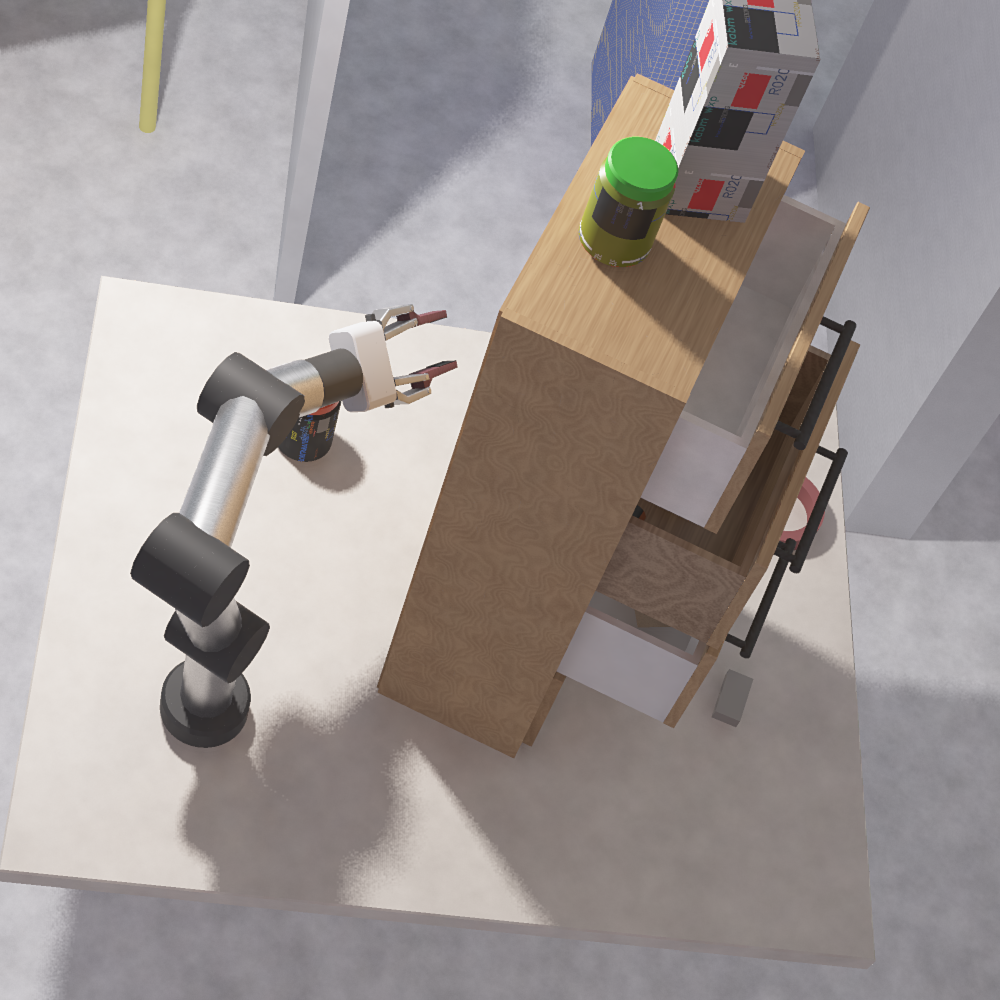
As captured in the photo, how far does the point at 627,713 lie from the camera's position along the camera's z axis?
2233 mm

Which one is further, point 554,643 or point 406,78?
point 406,78

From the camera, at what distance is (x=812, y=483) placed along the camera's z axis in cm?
241.7

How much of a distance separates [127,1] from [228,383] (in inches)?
73.21

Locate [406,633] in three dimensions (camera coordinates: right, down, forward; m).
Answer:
(-0.095, 0.135, 2.066)

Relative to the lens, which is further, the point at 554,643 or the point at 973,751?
the point at 973,751

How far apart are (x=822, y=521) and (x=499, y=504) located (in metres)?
0.682

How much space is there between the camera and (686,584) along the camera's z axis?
1834 millimetres

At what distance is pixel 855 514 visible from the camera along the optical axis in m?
3.225

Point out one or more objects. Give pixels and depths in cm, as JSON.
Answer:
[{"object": "box", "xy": [737, 103], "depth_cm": 160.0}, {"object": "jar", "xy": [628, 202], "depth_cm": 160.3}]

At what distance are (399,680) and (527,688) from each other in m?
0.163

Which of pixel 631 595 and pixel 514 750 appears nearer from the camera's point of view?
pixel 631 595

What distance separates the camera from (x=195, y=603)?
1743mm

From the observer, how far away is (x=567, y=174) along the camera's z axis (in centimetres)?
355.5

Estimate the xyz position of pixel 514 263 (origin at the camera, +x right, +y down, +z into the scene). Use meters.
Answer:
(0.024, -0.398, 3.426)

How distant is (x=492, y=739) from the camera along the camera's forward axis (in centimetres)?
216.4

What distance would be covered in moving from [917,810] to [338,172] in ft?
4.657

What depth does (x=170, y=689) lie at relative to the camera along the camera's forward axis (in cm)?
210.2
